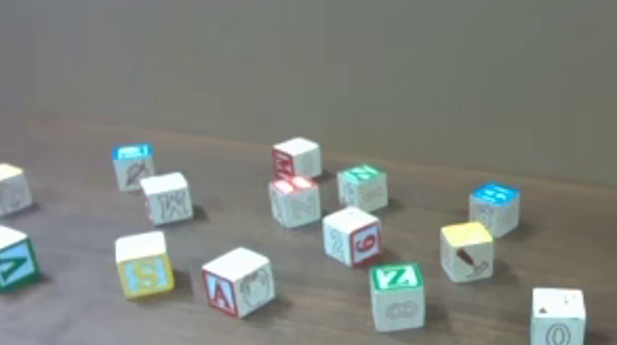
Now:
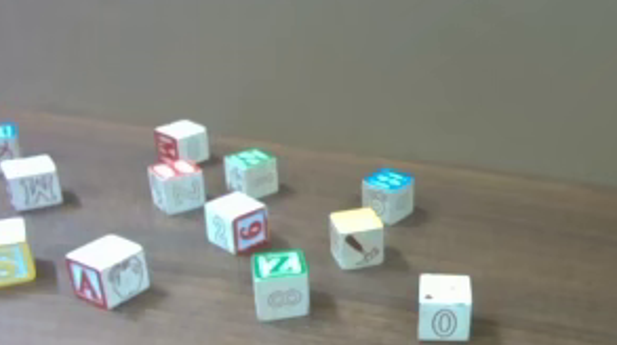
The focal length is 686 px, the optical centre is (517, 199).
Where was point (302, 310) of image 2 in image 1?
[418, 322]
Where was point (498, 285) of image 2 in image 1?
[608, 299]
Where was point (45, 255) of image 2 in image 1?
[181, 266]
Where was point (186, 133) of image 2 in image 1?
[300, 150]
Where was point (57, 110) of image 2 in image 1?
[184, 130]
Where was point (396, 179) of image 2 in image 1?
[503, 193]
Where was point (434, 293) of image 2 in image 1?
[548, 307]
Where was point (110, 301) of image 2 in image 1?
[241, 311]
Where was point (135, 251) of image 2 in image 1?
[263, 263]
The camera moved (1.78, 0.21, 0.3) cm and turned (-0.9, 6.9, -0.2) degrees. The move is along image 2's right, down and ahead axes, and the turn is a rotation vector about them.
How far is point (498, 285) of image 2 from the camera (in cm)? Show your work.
Match in image 1: (608, 299)
Lens distortion: small
Without the rotation = (608, 299) rotated by (0.9, -6.9, 0.2) degrees = (524, 287)
Shift in x = 524 − 498 = 26 px
Pixels from centre = 524 − 517 = 7 px
Depth = (focal length × move right − pixels from centre × move ahead) / shift = (686 × 1.78 − 7 × 0.3) / 26 = (1221.08 − 2.1) / 26 = 1218.98 / 26 = 46.9 cm
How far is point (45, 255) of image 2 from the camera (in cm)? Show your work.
Match in image 1: (181, 266)
Lens distortion: too large to triangulate
Estimated depth ≈ 44.7 cm
